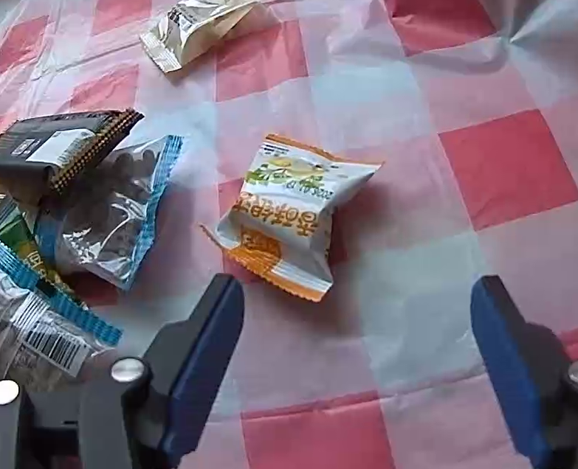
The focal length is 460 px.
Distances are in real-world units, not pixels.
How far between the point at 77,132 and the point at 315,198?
124 millimetres

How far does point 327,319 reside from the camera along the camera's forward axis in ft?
0.607

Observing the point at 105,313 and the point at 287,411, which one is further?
the point at 105,313

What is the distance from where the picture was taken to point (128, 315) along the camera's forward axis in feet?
0.680

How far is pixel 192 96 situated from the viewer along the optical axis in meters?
0.259

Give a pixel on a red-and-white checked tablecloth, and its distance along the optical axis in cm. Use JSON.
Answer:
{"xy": [499, 164], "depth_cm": 19.4}

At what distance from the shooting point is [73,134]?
20.5 cm

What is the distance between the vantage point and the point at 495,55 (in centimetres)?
21.7

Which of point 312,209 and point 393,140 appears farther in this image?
point 393,140

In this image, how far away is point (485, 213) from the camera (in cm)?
18.7

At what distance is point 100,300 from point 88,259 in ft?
0.088

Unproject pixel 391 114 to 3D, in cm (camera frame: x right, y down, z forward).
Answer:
(5.1, -6.0, 21.9)

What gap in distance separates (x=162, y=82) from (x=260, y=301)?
0.529 feet

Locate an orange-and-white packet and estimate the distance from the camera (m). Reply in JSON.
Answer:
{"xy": [289, 212], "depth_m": 0.177}

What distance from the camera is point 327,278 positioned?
174 millimetres

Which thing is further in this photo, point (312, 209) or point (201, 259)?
point (201, 259)

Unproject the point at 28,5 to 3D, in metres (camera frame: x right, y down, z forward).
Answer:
(-0.265, -0.206, 0.349)

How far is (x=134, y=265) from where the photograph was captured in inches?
7.63

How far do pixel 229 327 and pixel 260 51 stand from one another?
0.201 metres
